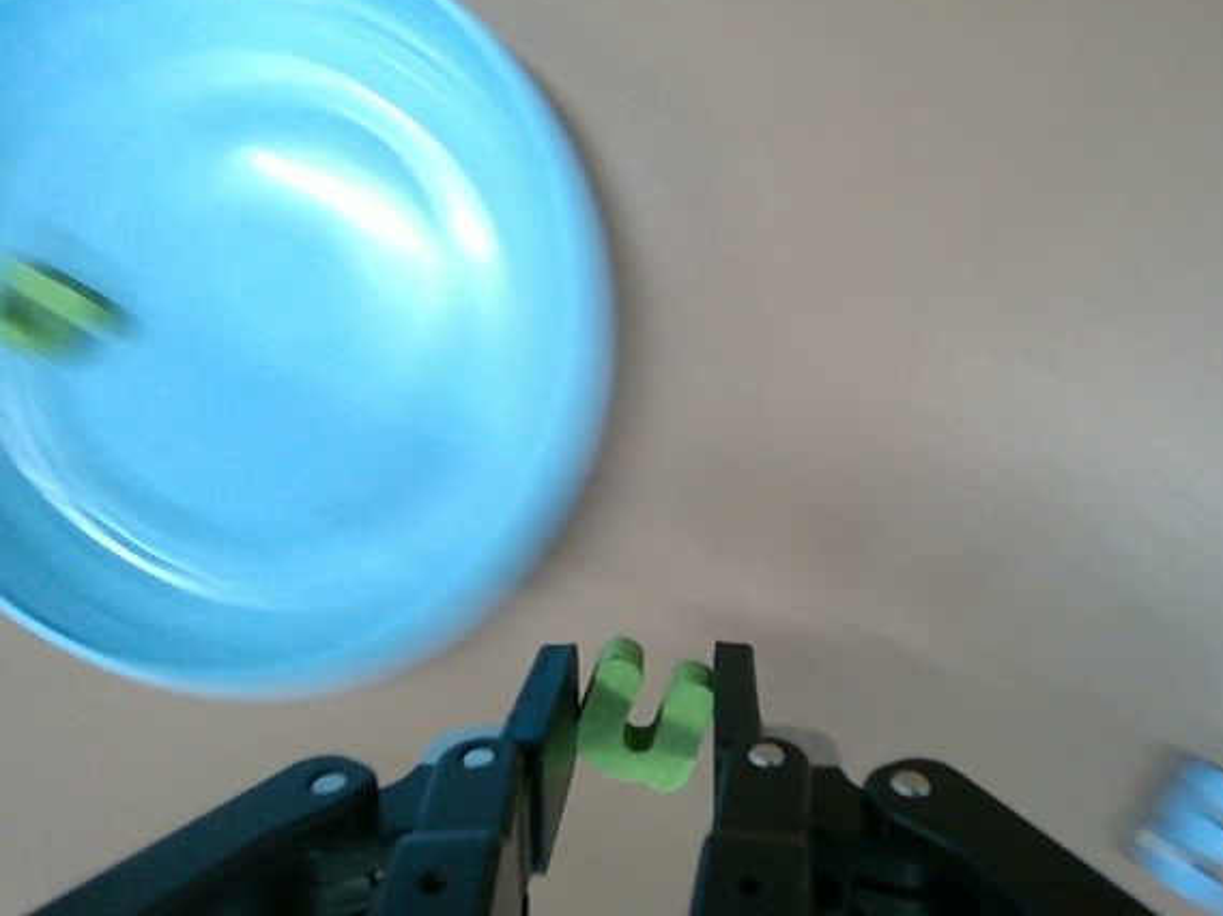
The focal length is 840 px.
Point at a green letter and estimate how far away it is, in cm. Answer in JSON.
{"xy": [54, 304], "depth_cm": 22.7}
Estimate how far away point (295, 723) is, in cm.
24.7
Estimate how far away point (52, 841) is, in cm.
25.3
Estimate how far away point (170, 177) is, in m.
0.229
